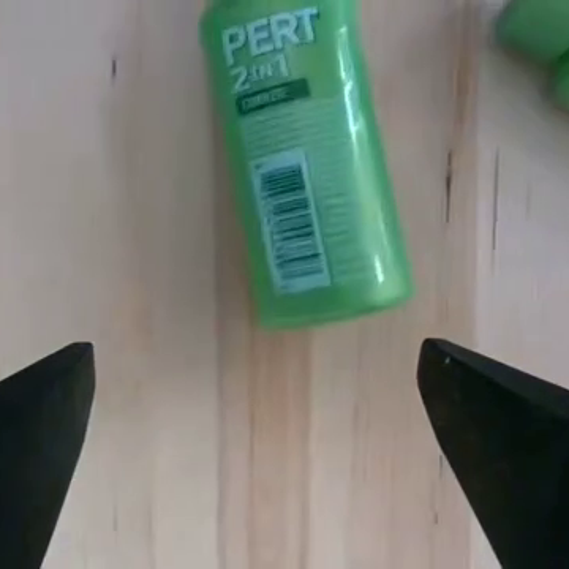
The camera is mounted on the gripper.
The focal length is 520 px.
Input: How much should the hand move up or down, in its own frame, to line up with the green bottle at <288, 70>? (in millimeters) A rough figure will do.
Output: Up: 60 mm.
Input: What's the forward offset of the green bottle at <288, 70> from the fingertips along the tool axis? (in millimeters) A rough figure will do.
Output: Approximately 27 mm.
